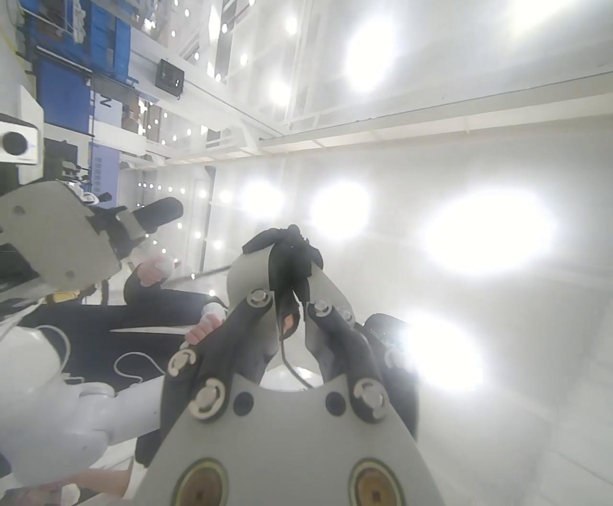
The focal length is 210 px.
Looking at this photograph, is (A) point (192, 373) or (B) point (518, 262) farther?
(B) point (518, 262)

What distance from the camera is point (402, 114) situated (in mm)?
3720

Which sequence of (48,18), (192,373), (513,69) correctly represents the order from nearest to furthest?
(192,373) < (513,69) < (48,18)

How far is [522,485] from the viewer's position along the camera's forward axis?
373.6 cm

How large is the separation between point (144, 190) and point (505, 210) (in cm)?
901.8

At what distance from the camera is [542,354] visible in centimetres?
347.2

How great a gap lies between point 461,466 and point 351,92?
7.67m

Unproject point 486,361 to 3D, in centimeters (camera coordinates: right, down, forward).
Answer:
(358.3, 205.4, 398.3)

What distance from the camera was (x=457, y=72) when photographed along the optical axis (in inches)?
127.47

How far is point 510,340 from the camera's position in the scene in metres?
3.73

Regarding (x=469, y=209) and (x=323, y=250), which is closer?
(x=469, y=209)

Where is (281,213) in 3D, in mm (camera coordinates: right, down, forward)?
(-394, -1138, 6480)

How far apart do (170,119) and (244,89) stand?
2263 millimetres

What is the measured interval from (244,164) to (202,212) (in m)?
1.97

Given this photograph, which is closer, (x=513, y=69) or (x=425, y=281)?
(x=513, y=69)

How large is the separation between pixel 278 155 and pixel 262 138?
2.356ft

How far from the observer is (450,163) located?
12.827ft

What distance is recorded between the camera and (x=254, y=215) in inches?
253.08

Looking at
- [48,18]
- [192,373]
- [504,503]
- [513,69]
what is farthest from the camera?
[504,503]

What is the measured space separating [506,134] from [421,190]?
137.4 cm

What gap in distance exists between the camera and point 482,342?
4.01 meters

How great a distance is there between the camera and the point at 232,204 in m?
6.76

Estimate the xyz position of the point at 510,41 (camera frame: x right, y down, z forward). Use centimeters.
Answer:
(285.1, -277.3, 282.0)
